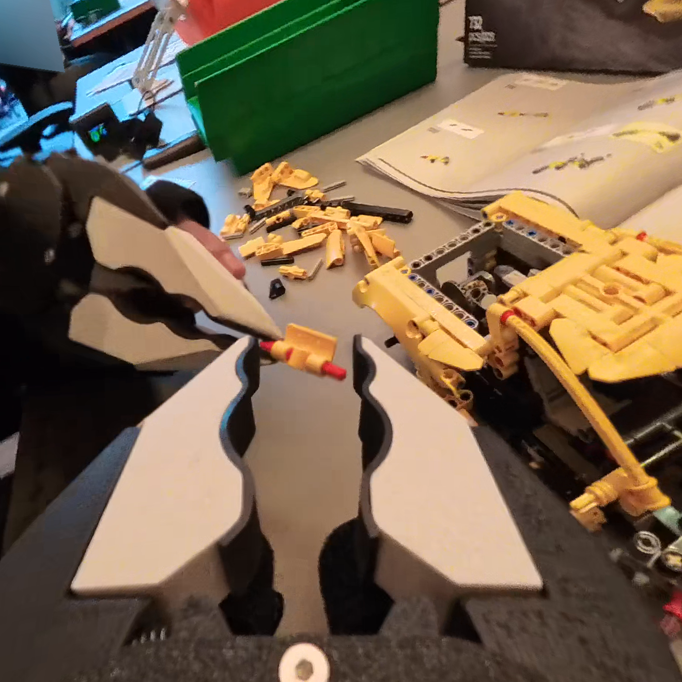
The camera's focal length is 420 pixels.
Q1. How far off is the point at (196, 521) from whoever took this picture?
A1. ~6.8 cm

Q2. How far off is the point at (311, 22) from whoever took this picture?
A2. ~62.2 cm

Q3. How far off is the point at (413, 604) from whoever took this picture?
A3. ~5.7 cm

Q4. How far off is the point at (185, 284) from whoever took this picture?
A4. ~16.6 cm

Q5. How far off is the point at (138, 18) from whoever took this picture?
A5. ~241.0 cm

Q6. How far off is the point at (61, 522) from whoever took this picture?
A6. ~6.6 cm

